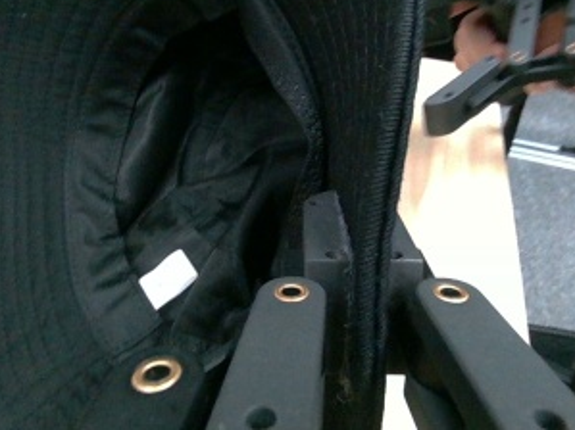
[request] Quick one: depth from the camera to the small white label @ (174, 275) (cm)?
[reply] 24.2 cm.
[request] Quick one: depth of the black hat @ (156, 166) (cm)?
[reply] 25.8 cm.
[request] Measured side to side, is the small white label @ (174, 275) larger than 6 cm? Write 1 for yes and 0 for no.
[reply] 0
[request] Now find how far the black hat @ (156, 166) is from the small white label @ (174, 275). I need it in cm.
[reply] 6.9 cm.
